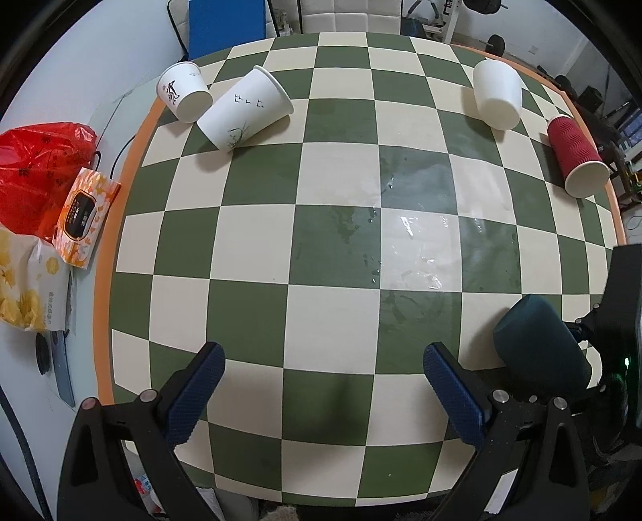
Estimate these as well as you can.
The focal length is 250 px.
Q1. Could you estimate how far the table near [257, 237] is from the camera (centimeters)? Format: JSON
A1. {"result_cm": 22.8}

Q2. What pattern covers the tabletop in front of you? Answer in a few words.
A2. Green and cream checks

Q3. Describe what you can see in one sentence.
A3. Your two gripper jaws reach over a green-and-cream checkered table with white cups and a red cup near its far edge, a dark teal cup-like object at the right, and colourful packages off to the left.

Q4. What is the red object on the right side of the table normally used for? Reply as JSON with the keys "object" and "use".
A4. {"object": "red cup", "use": "holding drinks"}

